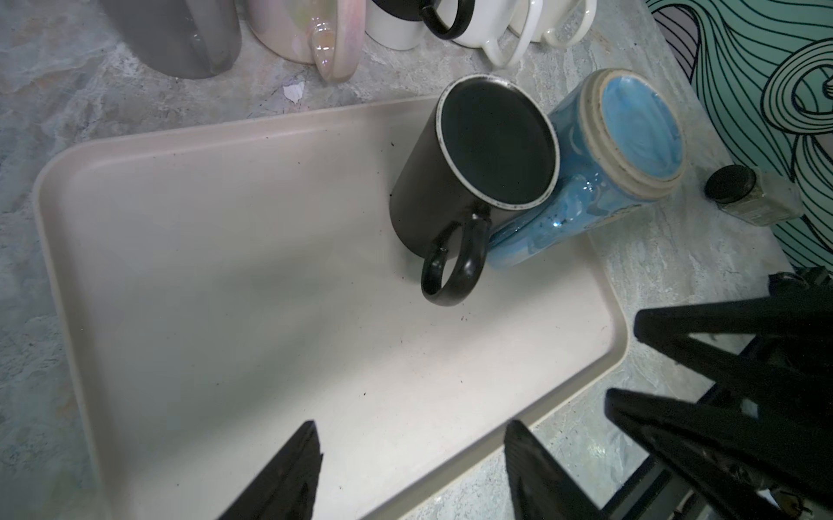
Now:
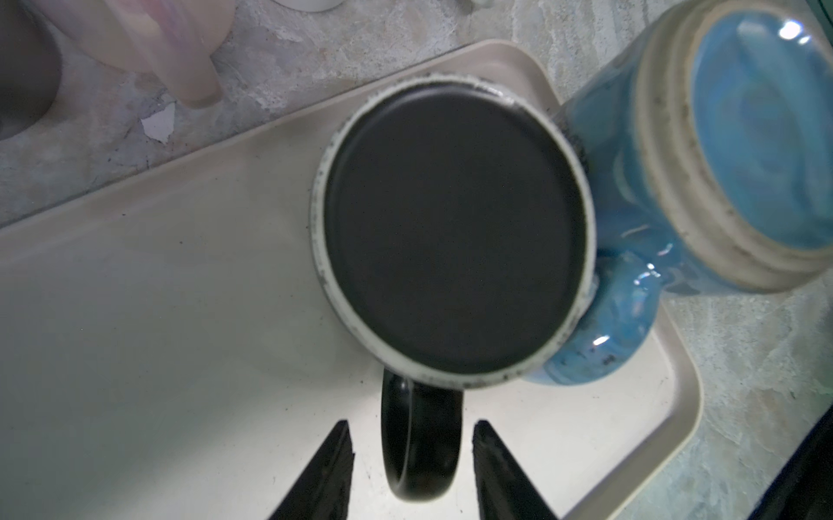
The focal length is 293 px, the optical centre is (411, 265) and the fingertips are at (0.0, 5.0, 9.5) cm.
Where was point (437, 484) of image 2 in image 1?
[465, 285]
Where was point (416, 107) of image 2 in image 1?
[480, 86]
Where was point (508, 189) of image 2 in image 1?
[520, 132]
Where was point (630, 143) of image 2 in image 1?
[576, 122]
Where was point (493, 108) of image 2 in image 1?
[514, 95]
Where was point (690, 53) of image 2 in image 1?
[601, 85]
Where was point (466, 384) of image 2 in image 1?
[497, 203]
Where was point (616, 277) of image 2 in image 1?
[568, 188]
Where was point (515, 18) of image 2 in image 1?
[518, 80]
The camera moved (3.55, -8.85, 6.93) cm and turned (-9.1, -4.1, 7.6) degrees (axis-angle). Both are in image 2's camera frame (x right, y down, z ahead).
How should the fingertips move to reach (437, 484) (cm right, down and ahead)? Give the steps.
Same point in image 1: (465, 285)
Lens distortion: small
With the camera's turn undone = (465, 285) rotated by (9.1, 4.1, -7.6) degrees = (486, 230)
Parallax in y = 230 - 484 = -254 px
Pixels from centre = 230 - 265 = -35 px
Depth = (focal length · move down - pixels from centre · move ahead) / parallax = (293 · (-8.85) - (-35) · 6.93) / (-254) = (-2593.05 - (-242.55)) / (-254) = -2350.5 / (-254) = 9.3 cm
Right of the camera ≈ 0.9 cm
Down from the camera ≈ 6.5 cm
Offset = (right, down, depth) - fingertips = (0.9, 6.5, 9.3) - (0.0, 5.0, 9.5) = (0.9, 1.5, -0.2) cm
Would the fingertips close on that exact spot? maybe
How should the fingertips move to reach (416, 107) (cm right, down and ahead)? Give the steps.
Same point in image 1: (480, 86)
Lens distortion: small, but non-square pixels can throw off triangulation
Depth by eye ≈ 8.1 cm
Right of the camera ≈ 0.1 cm
Down from the camera ≈ -4.1 cm
Offset = (right, down, depth) - fingertips = (0.1, -4.1, 8.1) - (0.0, 5.0, 9.5) = (0.1, -9.1, -1.4) cm
Would the fingertips close on that exact spot? no
